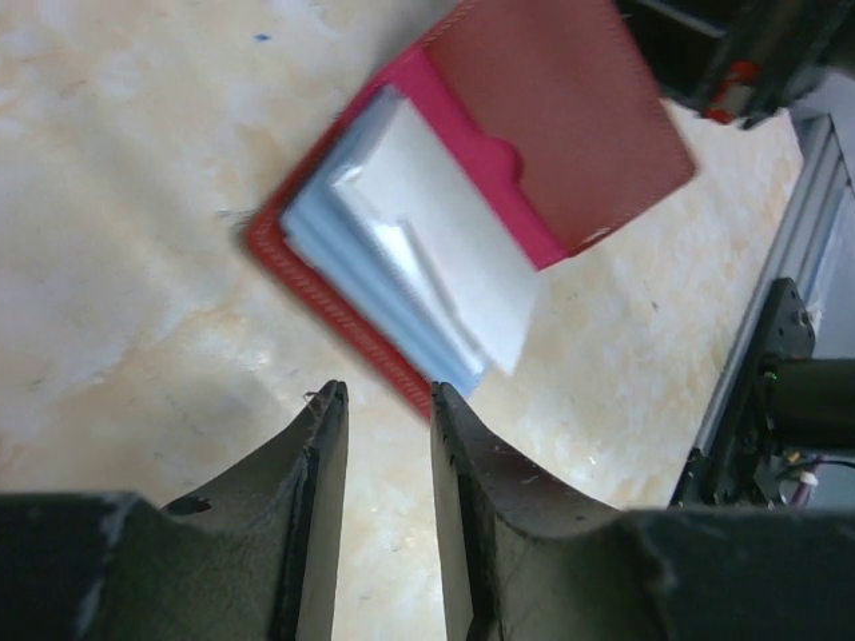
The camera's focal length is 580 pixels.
Input: How far forward along the approach axis does the dark red folding card holder at 525,79 sit relative to the gripper's fingertips? Use a full sentence.
Output: For the fingertips to be even with the dark red folding card holder at 525,79, the arm must advance 4.4 inches.
Input: Lateral shift needed to align the end effector with the dark red folding card holder at 525,79? Use a full sentence.
Output: I need to move sideways to line up with the dark red folding card holder at 525,79, and the move is 1.9 inches to the right.
